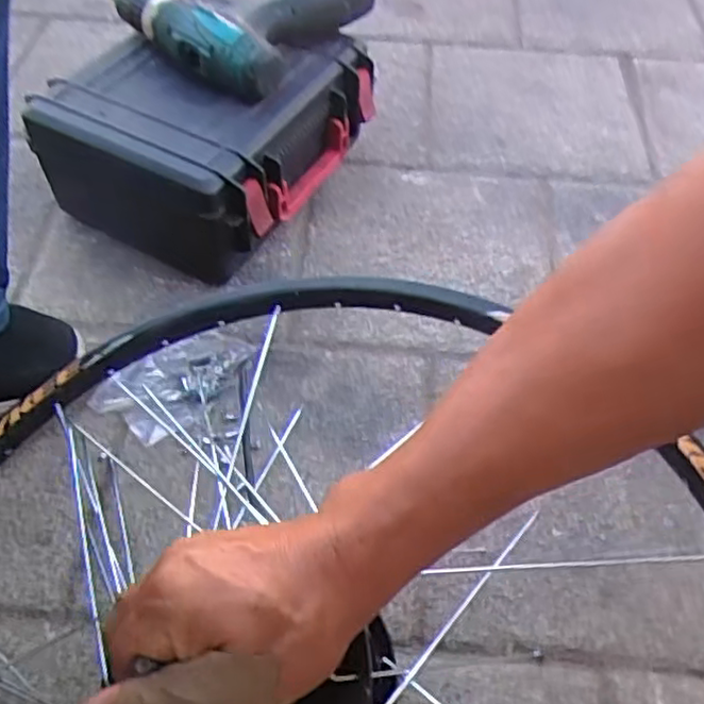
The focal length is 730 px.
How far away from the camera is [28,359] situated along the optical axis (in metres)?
0.610

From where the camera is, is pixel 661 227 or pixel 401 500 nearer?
pixel 661 227

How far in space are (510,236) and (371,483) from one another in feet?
1.500

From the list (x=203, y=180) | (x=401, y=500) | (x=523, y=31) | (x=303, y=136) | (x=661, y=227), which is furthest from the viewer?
(x=523, y=31)

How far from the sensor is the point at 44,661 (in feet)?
1.583

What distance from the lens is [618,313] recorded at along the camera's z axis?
10.80 inches

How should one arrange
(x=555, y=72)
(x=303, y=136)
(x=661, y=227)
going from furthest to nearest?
(x=555, y=72), (x=303, y=136), (x=661, y=227)

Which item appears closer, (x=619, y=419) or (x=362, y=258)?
(x=619, y=419)

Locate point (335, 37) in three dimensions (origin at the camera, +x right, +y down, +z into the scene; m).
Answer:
(-0.017, -0.317, 0.731)

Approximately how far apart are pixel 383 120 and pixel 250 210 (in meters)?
0.277

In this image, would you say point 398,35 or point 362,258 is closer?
point 362,258

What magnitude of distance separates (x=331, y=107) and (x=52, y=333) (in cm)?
32.7

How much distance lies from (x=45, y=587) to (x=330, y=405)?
9.70 inches

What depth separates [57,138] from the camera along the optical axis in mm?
667

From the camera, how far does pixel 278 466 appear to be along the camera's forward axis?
0.555 meters

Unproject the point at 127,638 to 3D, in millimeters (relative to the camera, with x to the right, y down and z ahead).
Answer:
(-97, 124, 313)

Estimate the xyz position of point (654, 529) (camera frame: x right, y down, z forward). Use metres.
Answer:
(0.220, 0.129, 0.527)

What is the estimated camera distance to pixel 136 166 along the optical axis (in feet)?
2.038

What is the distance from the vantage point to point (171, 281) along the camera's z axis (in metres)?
0.687

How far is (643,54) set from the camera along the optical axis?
96.8cm

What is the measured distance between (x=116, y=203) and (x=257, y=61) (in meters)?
0.188

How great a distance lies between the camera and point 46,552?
529mm

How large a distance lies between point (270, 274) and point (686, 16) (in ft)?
2.622
